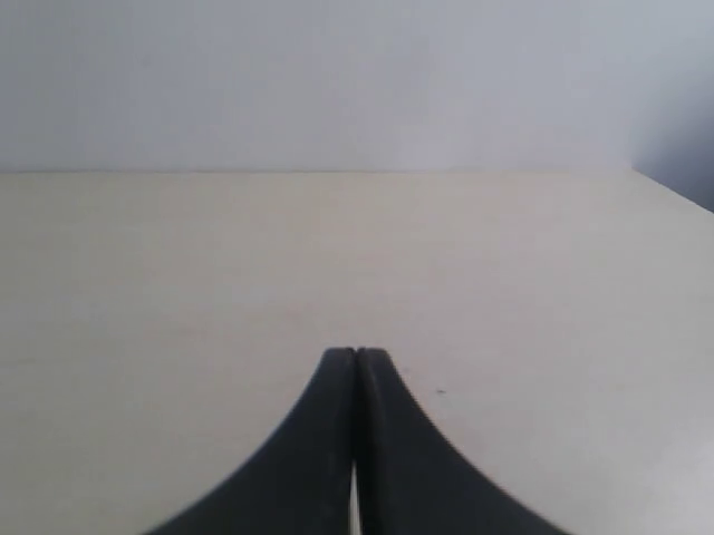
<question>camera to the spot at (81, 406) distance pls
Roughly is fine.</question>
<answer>35 cm</answer>
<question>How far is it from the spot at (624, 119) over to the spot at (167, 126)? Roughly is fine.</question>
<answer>73 cm</answer>
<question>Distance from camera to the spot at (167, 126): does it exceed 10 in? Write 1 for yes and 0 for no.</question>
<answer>1</answer>
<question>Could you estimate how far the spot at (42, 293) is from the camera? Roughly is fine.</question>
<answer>43 cm</answer>
